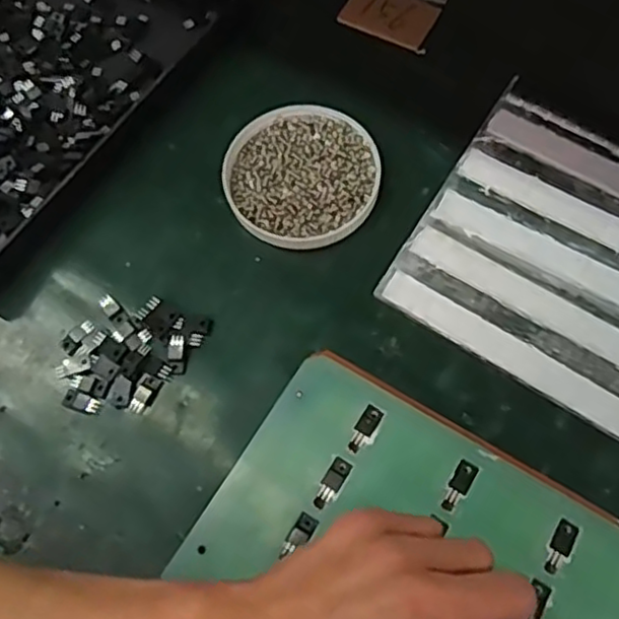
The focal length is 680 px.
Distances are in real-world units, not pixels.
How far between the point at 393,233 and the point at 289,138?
99 mm

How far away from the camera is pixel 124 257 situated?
0.434 m

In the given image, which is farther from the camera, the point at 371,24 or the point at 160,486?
the point at 371,24

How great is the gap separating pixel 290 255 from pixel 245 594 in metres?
0.209

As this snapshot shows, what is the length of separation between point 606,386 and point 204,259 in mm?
250

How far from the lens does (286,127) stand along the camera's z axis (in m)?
0.454

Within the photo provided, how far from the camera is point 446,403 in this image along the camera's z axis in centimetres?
38.2

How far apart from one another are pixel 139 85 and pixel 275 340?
8.27 inches

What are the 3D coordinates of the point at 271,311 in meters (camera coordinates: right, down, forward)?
(-0.022, 0.001, 0.411)

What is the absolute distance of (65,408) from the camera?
40.0 centimetres

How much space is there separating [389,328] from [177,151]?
0.621ft

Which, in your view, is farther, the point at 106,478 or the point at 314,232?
the point at 314,232

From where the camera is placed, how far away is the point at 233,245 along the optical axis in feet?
1.402

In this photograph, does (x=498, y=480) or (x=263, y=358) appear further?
(x=263, y=358)

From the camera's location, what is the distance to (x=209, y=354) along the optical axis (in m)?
0.405

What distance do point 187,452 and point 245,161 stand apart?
0.619 ft

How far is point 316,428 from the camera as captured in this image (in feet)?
1.170

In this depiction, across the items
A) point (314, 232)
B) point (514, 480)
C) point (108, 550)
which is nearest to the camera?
point (514, 480)

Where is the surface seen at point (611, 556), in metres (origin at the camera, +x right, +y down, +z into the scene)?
(0.145, 0.118, 0.321)

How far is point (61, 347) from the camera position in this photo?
417 mm

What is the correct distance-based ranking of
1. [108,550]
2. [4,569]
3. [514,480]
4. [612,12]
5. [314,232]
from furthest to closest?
[612,12], [314,232], [108,550], [514,480], [4,569]

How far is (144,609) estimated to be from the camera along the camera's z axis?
0.281 metres

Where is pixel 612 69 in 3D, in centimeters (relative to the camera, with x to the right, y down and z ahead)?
(21.6, -17.1, 46.8)
